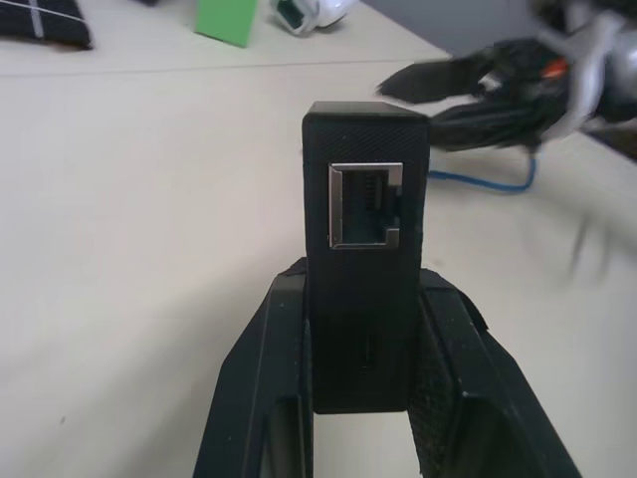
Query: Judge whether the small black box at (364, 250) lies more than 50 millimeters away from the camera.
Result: yep
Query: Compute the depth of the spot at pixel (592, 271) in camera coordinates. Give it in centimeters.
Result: 29
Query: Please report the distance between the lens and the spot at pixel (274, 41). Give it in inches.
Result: 16
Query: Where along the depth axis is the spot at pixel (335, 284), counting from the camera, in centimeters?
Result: 7
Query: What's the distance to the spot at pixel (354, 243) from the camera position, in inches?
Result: 3
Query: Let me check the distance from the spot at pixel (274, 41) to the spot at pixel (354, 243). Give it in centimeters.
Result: 38
